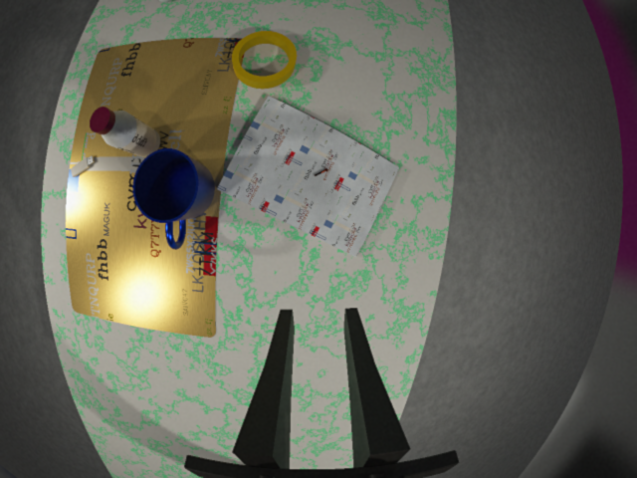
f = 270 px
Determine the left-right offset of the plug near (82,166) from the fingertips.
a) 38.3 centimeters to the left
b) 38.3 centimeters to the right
a)
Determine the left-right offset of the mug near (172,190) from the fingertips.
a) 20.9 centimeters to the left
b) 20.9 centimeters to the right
a)
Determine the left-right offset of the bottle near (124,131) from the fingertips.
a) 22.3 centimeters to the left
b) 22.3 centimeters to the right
a)
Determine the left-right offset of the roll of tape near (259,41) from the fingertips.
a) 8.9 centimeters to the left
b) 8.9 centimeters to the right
a)
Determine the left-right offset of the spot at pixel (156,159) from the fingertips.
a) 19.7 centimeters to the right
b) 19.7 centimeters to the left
b)
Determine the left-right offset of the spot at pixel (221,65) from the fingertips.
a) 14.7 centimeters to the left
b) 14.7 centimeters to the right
a)
